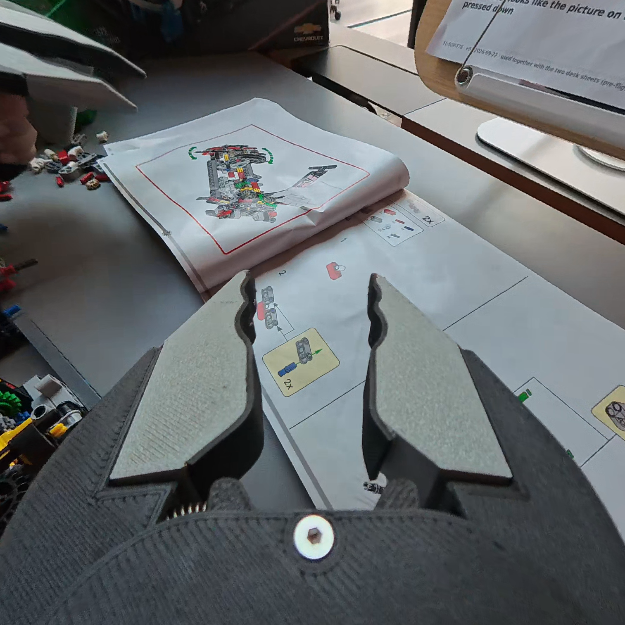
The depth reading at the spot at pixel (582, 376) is 17.6 cm.
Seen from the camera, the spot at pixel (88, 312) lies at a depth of 23.2 cm.
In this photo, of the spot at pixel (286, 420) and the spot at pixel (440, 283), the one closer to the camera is the spot at pixel (286, 420).
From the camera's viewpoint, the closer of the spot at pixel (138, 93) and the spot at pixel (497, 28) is the spot at pixel (497, 28).
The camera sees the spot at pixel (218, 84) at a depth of 47.0 cm.
